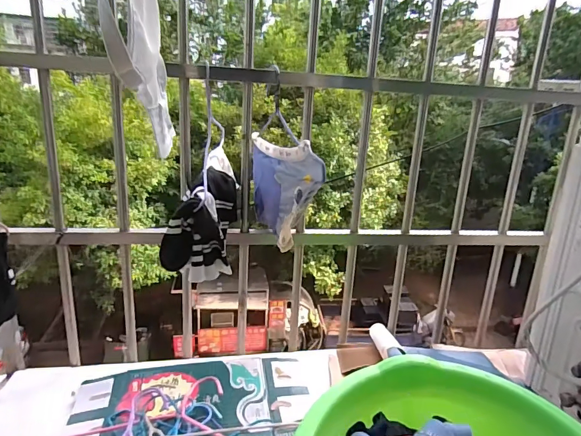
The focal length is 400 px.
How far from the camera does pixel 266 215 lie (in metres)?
0.852

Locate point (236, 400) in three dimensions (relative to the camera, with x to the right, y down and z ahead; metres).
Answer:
(-0.099, 0.331, 0.727)

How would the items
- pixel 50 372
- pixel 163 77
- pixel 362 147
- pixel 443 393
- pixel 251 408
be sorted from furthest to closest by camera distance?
pixel 50 372
pixel 362 147
pixel 251 408
pixel 443 393
pixel 163 77

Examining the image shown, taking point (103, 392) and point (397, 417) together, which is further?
point (103, 392)

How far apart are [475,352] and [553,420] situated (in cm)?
39.8

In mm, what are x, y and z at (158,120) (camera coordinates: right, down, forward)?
(-161, -120, 484)

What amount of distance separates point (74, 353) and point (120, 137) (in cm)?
46.4

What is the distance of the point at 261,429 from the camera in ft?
2.178

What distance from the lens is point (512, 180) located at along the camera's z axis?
86.8 cm

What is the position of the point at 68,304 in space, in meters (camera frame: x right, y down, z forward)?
(-0.438, 0.169, 0.784)

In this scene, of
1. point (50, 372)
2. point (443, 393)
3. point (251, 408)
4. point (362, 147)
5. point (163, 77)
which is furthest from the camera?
point (50, 372)

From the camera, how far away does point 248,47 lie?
2.311 ft

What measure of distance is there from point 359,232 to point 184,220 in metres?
0.381

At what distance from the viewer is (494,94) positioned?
0.790 metres

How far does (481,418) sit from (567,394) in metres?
0.220

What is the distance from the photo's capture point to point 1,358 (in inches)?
29.95

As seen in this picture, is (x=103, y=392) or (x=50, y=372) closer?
(x=103, y=392)

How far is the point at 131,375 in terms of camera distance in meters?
0.761

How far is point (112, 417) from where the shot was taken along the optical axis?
0.683m

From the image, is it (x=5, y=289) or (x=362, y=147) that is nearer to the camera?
(x=5, y=289)

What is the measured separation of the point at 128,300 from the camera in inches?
32.02

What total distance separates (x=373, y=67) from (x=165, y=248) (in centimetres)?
49.7

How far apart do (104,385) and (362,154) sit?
0.669m
